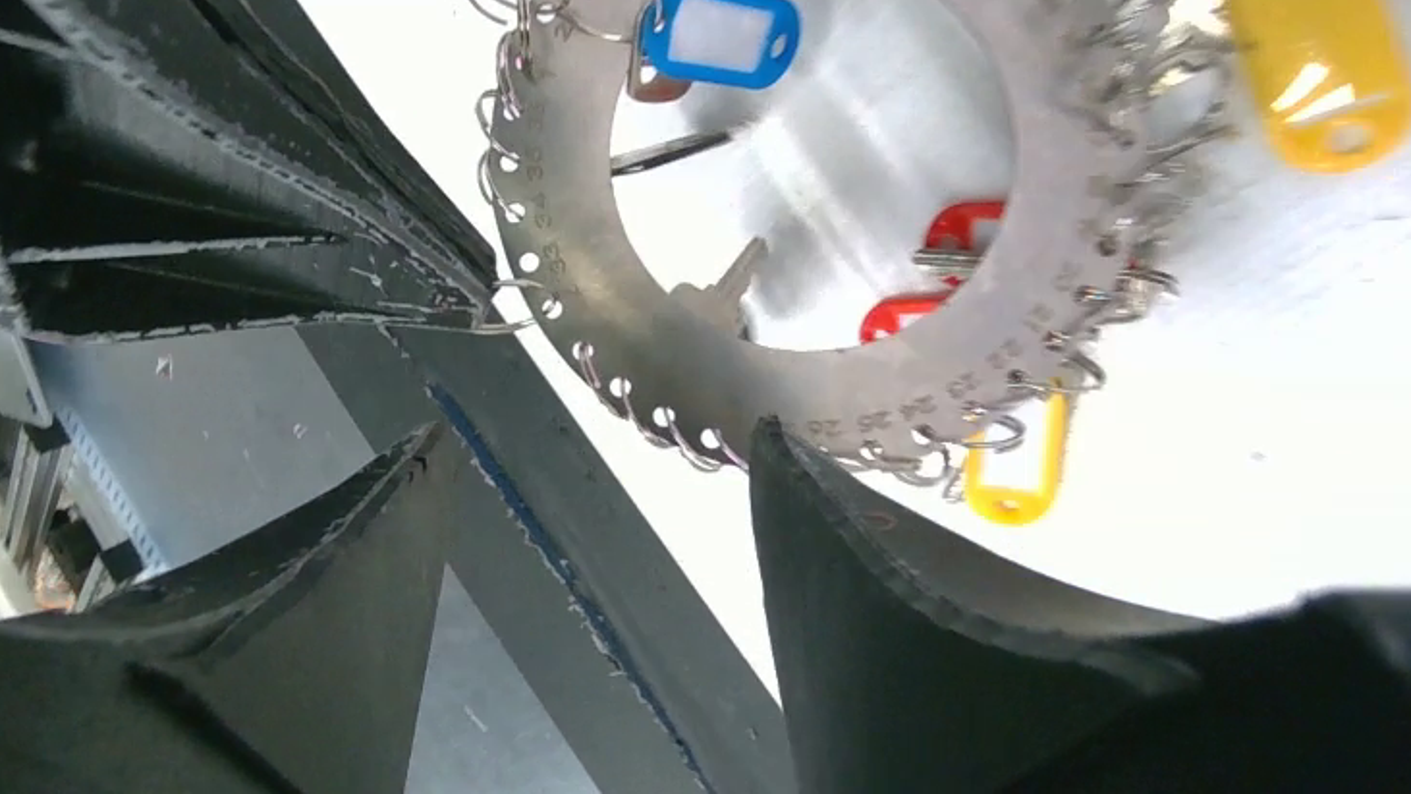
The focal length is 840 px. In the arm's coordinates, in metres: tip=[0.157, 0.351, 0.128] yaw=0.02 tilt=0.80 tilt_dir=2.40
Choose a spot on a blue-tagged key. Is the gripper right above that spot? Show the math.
Blue-tagged key: at (720, 29)
Spot straight below the gripper: (695, 378)
Gap right in the picture ≈ -0.015 m, after correcting for the viewing angle (in raw pixels, the point is right of the landing spot)
Gap up in the picture ≈ 0.068 m
Picture right, in the arm's axes = (cos(yaw), sin(yaw)) = (cos(0.02), sin(0.02)) = (1.000, 0.020)
Picture up, in the arm's axes = (-sin(yaw), cos(yaw)) = (-0.020, 1.000)
Move = gap right · picture right + gap up · picture up = -0.015 · (1.000, 0.020) + 0.068 · (-0.020, 1.000) = (-0.016, 0.068) m
New position = tip + move = (0.157, 0.351) + (-0.016, 0.068) = (0.141, 0.419) m
Distance to move = √((-0.016)² + 0.068²) = 0.070 m
Lined up (within 0.02 m)? 0.070 ≥ 0.02, so no
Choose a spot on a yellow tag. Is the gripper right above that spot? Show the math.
Yellow tag: at (1317, 39)
Spot straight below the gripper: (695, 378)
Gap right in the picture ≈ 0.089 m
Gap up in the picture ≈ 0.066 m
Picture right, in the arm's axes = (cos(yaw), sin(yaw)) = (cos(0.02), sin(0.02)) = (1.000, 0.020)
Picture up, in the arm's axes = (-sin(yaw), cos(yaw)) = (-0.020, 1.000)
Move = gap right · picture right + gap up · picture up = 0.089 · (1.000, 0.020) + 0.066 · (-0.020, 1.000) = (0.088, 0.068) m
New position = tip + move = (0.157, 0.351) + (0.088, 0.068) = (0.245, 0.419) m
Distance to move = √(0.088² + 0.068²) = 0.111 m
Lined up (within 0.02 m)? 0.111 ≥ 0.02, so no
